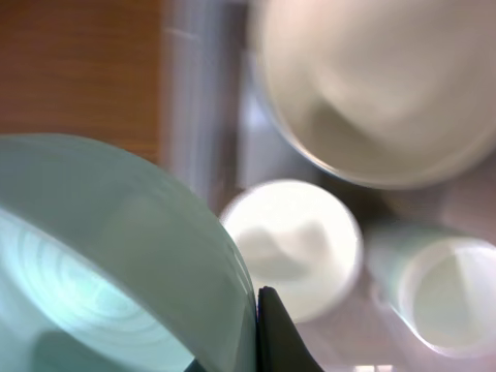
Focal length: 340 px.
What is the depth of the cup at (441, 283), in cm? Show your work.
Real span ~ 7.6 cm
Edges: (423, 342), (457, 232)
Apparent span = sqrt((457 - 423)**2 + (342 - 232)**2) = 115 px
Depth = focal length * real span / apparent span = 340 * 7.6 / 115 = 22.5 cm
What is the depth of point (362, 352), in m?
0.361
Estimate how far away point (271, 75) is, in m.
0.260
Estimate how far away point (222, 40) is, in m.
0.298
